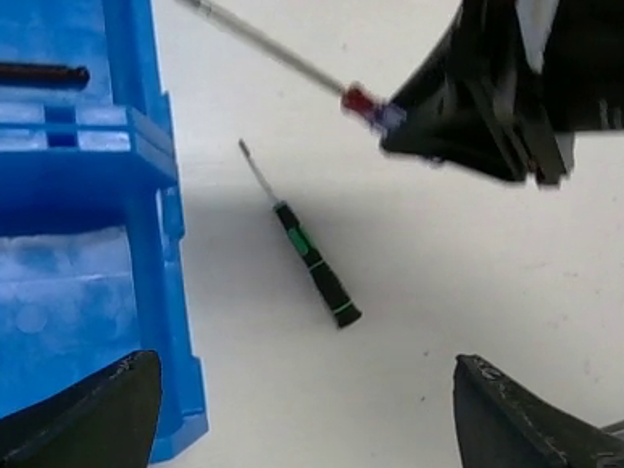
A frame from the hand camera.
* **nearer of the point at column 403, row 146 and the point at column 560, row 436:** point at column 560, row 436
* **the point at column 429, row 29 observed depth (millimeters):** 541
* **the point at column 602, row 312 observed depth (millimeters):** 583
* **distance from the point at column 207, row 384 to the point at column 602, row 312 (millimeters):** 386
* **shallower of the point at column 207, row 384 and the point at column 324, row 97:** point at column 207, row 384
* **the point at column 560, row 436 to the point at column 403, row 146 straight line (millimeters):** 262
* **the point at column 384, row 179 distance from lens (millimeters):** 494
* **Euclidean the point at column 384, row 179–the point at column 429, row 29 (millimeters):** 142
